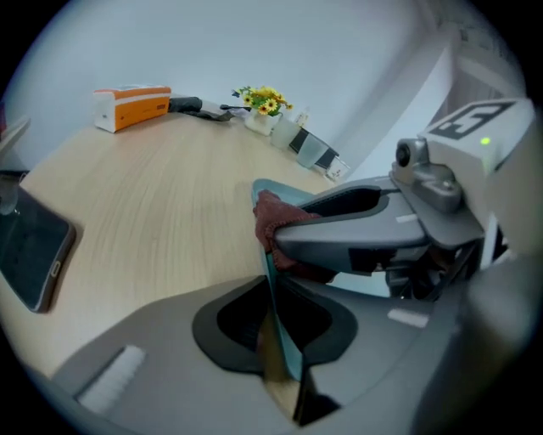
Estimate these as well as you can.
The distance between the lens and the spot at (175, 233) is 9.5 cm.
The camera's distance to the spot at (187, 158) is greater than its distance to the spot at (311, 260) by 7.6 cm.
The estimated depth of the spot at (223, 183) from the camera is 16.6 cm.
The distance of the spot at (352, 215) from the spot at (311, 260) is about 4.0 cm.
The range from the camera to the spot at (232, 166) is 20.2 cm.
